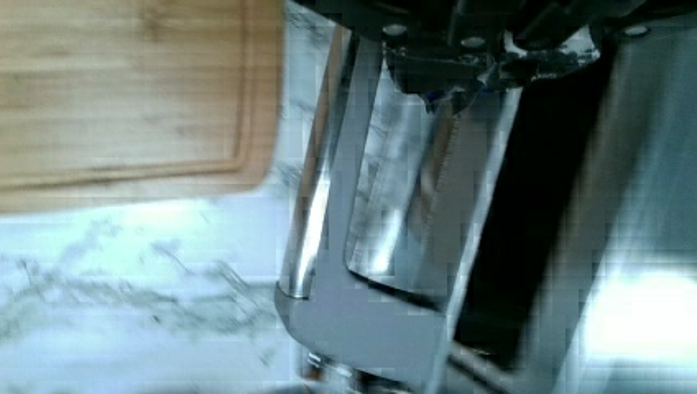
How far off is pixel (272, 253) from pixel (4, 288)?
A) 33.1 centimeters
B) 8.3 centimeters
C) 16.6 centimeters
C
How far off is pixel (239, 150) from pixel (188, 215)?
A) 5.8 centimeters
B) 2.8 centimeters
A
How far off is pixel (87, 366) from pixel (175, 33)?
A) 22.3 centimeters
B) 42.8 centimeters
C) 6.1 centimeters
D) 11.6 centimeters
A
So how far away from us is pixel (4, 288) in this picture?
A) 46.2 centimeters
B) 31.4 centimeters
B
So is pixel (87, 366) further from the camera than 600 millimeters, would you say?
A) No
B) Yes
A
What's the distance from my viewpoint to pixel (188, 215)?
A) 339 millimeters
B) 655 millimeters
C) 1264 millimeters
A
